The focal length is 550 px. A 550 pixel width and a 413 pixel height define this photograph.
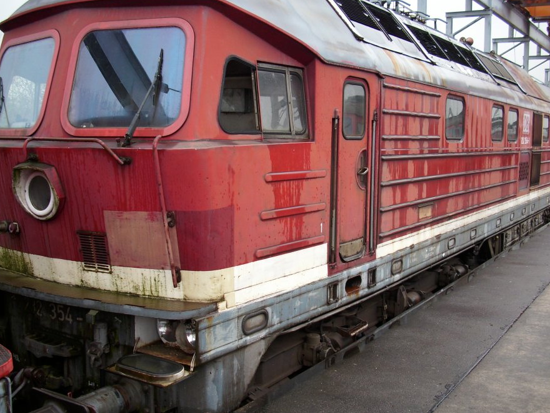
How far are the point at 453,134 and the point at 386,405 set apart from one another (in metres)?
3.71

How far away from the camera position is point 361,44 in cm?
481

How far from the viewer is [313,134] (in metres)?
4.09

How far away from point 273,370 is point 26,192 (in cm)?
223

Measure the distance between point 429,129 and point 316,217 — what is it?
2.43m

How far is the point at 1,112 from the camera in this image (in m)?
4.27

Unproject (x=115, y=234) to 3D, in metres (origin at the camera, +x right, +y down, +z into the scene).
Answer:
(-1.01, 0.18, 3.53)

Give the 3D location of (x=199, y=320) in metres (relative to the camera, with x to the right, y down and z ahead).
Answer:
(-0.45, 0.68, 3.28)

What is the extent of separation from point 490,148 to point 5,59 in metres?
6.36

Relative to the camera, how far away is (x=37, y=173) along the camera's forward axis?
11.9ft

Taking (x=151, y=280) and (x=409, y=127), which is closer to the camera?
(x=151, y=280)

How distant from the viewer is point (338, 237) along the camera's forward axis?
4449 millimetres

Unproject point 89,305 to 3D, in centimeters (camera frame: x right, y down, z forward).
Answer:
(-115, 61, 343)

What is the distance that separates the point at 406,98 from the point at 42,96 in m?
3.30

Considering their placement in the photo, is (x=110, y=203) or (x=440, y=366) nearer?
(x=110, y=203)

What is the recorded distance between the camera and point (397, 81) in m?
5.24

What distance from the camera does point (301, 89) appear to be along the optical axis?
409 cm

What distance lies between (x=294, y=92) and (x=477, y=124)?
166 inches

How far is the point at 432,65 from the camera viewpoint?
6.27 meters

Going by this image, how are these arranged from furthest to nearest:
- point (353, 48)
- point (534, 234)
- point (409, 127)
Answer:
point (534, 234) > point (409, 127) > point (353, 48)

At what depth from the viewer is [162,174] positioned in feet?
10.8

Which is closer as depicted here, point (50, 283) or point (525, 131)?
point (50, 283)

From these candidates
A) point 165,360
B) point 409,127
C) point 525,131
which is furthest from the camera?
point 525,131
